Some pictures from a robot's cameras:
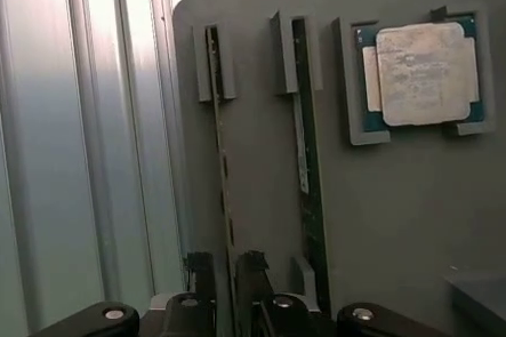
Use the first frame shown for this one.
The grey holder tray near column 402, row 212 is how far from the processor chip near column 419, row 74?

64 millimetres

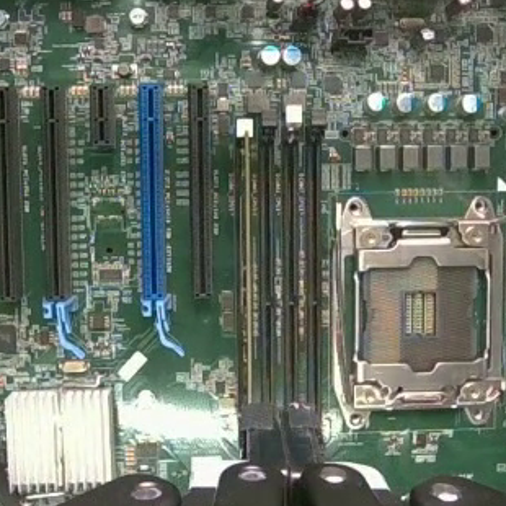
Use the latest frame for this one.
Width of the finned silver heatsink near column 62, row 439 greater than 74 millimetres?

no

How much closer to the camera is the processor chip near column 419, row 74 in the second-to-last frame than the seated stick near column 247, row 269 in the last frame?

87 millimetres

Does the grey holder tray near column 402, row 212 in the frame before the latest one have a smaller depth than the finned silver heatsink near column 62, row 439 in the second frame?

yes

